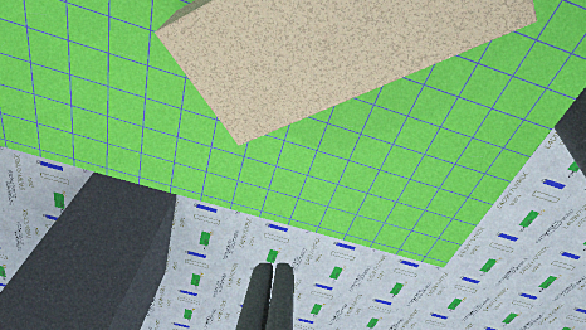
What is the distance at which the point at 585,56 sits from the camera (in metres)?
0.310

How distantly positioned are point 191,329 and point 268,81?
2.002 meters

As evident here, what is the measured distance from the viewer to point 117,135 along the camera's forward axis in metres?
0.409

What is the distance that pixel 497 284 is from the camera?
5.420 ft

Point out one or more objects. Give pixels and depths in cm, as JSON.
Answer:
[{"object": "box", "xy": [337, 28], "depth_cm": 27.9}]

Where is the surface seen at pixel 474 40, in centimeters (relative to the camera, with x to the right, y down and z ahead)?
(11.5, -7.9, 27.1)

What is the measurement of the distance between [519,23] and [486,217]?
52.44 inches

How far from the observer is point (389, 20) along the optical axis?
0.271 meters

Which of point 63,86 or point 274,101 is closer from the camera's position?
point 274,101

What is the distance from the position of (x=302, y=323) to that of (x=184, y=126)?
5.678 feet

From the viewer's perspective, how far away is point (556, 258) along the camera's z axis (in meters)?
1.533

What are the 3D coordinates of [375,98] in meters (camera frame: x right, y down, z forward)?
(0.067, -0.054, 0.354)

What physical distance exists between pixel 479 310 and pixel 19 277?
1621 mm

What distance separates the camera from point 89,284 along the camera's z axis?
1209 mm

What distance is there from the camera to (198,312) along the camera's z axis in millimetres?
1988

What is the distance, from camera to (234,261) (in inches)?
68.69
